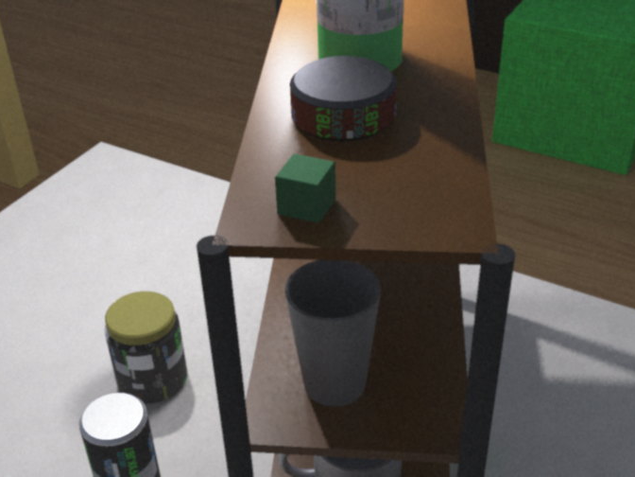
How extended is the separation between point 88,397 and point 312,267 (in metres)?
0.45

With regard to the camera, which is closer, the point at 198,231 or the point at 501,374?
the point at 501,374

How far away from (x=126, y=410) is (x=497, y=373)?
0.40 meters

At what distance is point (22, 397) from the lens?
40.83 inches

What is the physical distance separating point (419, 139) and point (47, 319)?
659 millimetres

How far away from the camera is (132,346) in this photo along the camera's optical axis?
3.175 feet

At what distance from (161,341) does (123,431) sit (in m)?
0.16

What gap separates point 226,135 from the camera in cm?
288.7

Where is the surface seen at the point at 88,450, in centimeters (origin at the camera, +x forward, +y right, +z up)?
(84.6, -22.1, -20.4)

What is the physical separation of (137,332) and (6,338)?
25.7cm

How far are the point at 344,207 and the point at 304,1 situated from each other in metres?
0.37

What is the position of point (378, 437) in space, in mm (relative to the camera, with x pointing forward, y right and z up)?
(708, 49, -160)

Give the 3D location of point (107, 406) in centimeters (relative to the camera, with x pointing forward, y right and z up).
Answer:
(86.1, -20.7, -16.5)

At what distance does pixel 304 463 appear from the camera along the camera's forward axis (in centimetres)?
94.0

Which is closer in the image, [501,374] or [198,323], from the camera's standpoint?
[501,374]

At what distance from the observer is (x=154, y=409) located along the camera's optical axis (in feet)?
3.34

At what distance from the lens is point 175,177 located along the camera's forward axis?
4.617ft

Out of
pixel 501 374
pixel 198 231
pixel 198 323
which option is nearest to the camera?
pixel 501 374

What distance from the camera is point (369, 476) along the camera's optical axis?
842 mm

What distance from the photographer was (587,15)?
100.31 inches

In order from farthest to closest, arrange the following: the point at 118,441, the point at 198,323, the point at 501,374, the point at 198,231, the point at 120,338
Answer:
the point at 198,231, the point at 198,323, the point at 501,374, the point at 120,338, the point at 118,441

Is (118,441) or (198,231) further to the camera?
(198,231)

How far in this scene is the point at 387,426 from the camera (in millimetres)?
718
